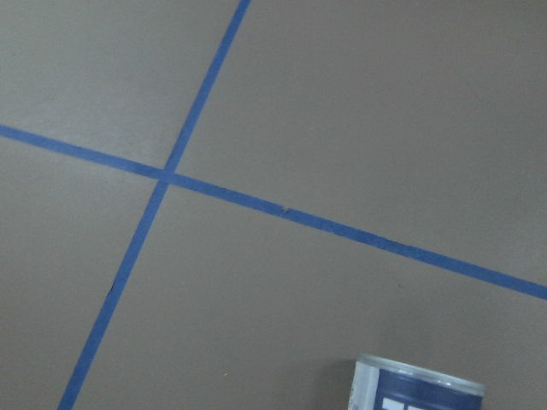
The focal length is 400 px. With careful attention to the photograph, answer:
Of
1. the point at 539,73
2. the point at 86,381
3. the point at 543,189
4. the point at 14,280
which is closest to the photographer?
the point at 86,381

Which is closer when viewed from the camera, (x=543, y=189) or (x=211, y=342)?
(x=211, y=342)

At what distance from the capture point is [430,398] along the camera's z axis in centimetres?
26.5

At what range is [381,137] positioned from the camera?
1.130 ft

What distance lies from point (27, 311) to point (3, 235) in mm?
66

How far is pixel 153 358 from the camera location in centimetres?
28.7

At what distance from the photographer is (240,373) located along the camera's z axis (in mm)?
285

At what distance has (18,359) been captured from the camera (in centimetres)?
28.7

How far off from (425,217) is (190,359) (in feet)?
0.697

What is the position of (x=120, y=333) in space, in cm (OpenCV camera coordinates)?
(-11.3, 9.4, 29.3)

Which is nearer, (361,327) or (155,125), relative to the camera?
(361,327)

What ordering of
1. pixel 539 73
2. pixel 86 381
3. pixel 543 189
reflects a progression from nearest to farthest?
pixel 86 381 → pixel 543 189 → pixel 539 73

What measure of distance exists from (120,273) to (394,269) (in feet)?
0.697

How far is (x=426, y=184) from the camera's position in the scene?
33.1cm

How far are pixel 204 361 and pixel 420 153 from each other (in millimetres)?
242

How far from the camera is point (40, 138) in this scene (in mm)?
342

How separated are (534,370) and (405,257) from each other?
0.119 m

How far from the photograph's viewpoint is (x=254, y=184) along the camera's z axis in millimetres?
330

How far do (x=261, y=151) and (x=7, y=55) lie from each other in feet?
0.851

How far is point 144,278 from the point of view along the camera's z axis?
30.5cm

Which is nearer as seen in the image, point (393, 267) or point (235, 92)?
point (393, 267)

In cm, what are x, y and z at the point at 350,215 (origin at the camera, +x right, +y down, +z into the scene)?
(6.3, 0.7, 32.2)

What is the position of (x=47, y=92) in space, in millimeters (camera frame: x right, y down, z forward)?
(-204, -103, 356)
